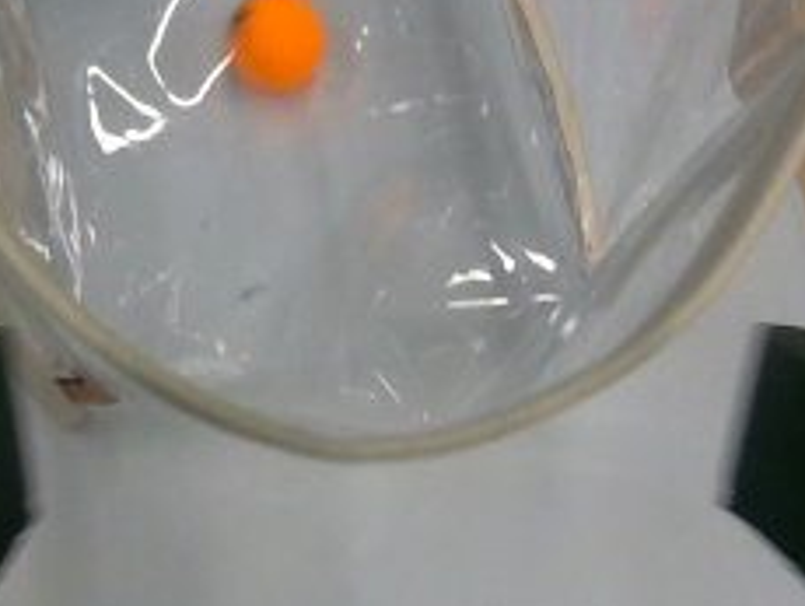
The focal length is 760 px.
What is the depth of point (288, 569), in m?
0.30
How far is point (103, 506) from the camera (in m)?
0.31
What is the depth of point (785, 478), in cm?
8.6
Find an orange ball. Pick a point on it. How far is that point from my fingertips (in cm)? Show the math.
Where the fingertips would meet: at (384, 418), depth ≈ 11.2 cm
Orange ball: at (278, 36), depth ≈ 32.3 cm
Forward = object depth - fingertip depth = 32.3 - 11.2 = 21.1 cm
Right of the fingertips ≈ -2.8 cm
Down from the fingertips ≈ -15.0 cm
Distance = √(forward² + right² + down²) = √(21.1² + (-2.8)² + (-15.0)²) = 26.0 cm
